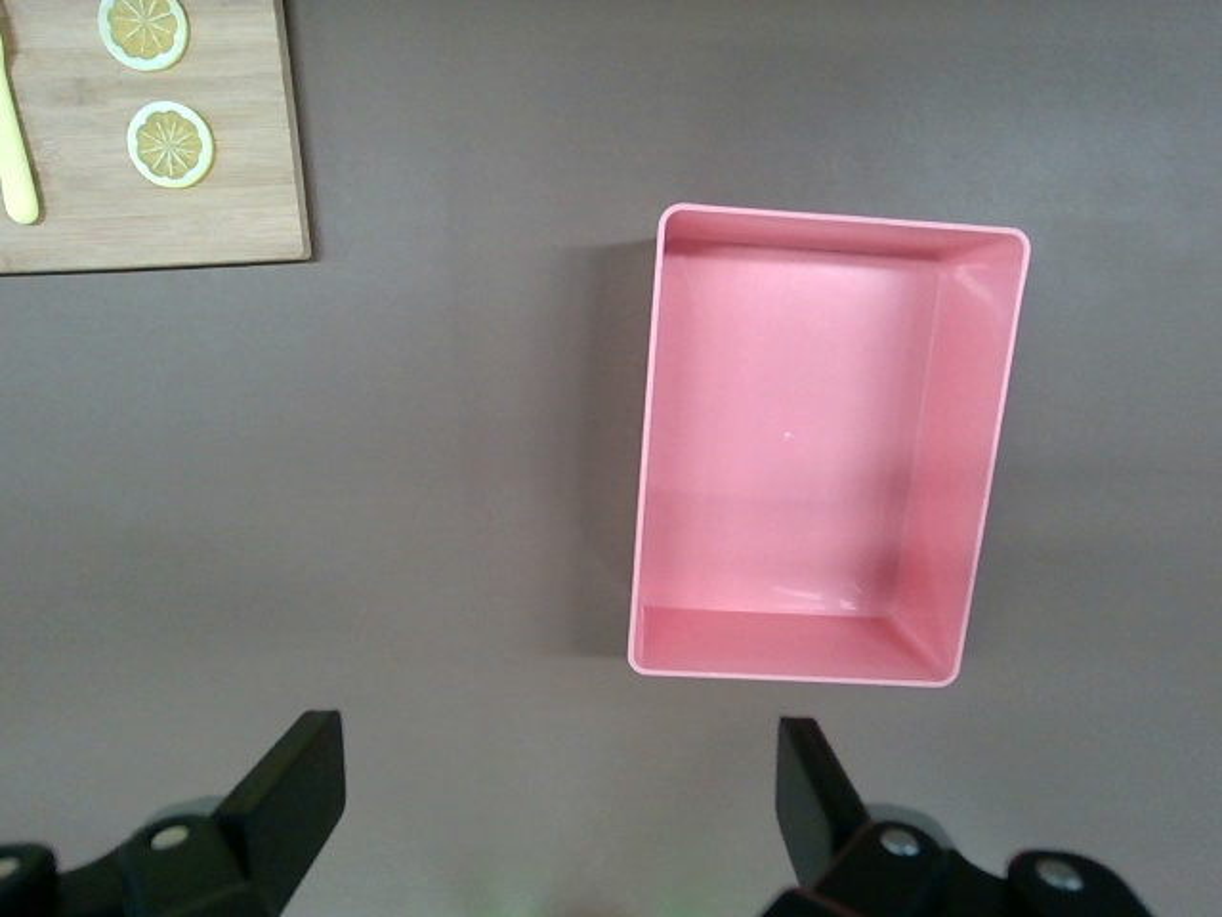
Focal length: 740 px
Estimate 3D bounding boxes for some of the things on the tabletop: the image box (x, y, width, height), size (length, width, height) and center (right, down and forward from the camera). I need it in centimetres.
pink plastic bin: [628, 204, 401, 482], [32.2, 23.6, 9.1], [14.3, -0.7, 54.6] cm

